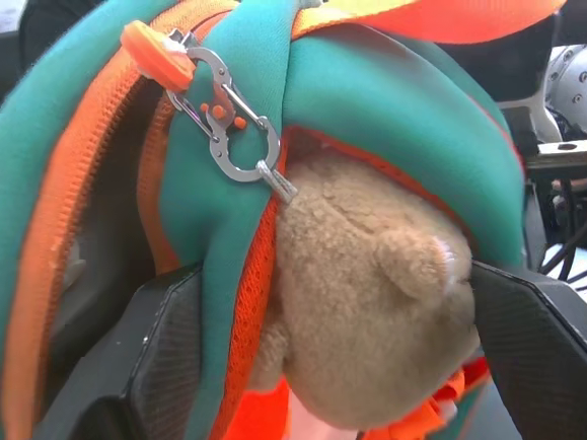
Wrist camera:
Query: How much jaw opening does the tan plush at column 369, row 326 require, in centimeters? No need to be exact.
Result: Best guess: 4 cm.
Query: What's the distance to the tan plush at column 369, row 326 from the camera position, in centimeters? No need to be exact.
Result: 9 cm from the camera.
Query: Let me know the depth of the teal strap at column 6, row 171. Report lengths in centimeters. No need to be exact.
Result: Depth: 7 cm.
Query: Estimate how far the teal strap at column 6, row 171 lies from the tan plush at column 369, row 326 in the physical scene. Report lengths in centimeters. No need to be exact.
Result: Approximately 8 cm.
